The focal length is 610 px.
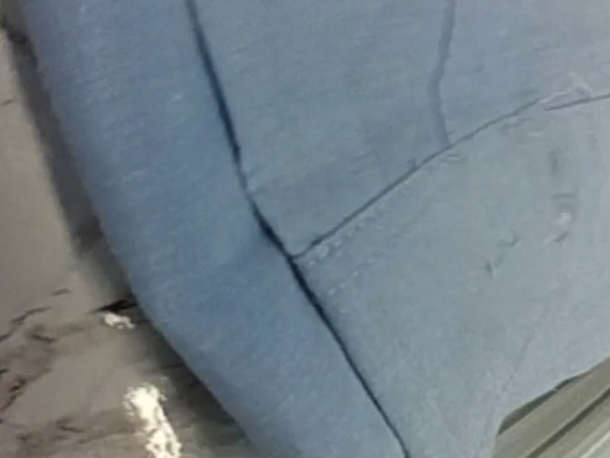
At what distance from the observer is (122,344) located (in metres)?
0.10

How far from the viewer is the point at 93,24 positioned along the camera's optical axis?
0.07 metres

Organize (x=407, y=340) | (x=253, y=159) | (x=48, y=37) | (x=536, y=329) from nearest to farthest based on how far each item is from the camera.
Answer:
1. (x=48, y=37)
2. (x=253, y=159)
3. (x=407, y=340)
4. (x=536, y=329)

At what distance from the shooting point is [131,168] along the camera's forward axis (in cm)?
8.3

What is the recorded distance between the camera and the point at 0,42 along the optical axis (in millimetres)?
72

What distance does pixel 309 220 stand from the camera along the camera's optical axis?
10.2 centimetres

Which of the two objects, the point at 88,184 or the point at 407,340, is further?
the point at 407,340

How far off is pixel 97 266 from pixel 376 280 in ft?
0.16

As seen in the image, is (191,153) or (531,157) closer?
(191,153)

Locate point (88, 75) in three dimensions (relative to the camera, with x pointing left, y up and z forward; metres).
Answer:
(0.029, 0.020, 0.076)

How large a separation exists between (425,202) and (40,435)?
0.266 ft

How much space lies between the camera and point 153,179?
0.280 ft

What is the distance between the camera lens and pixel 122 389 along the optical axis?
0.10m

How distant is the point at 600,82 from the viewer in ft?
0.42

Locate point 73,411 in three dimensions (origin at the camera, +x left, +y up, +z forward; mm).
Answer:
(39, -31, 96)

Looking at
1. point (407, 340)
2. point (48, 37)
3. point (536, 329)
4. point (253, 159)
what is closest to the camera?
point (48, 37)

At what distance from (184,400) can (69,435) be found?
0.02m

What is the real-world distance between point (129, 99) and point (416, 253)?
6.2 cm

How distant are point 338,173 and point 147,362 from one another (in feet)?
0.15

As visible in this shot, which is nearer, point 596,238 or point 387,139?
point 387,139

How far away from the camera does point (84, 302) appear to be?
0.09m

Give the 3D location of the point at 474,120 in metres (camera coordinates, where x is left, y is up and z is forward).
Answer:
(-0.033, 0.021, 0.115)

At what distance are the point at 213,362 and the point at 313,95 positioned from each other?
0.150ft
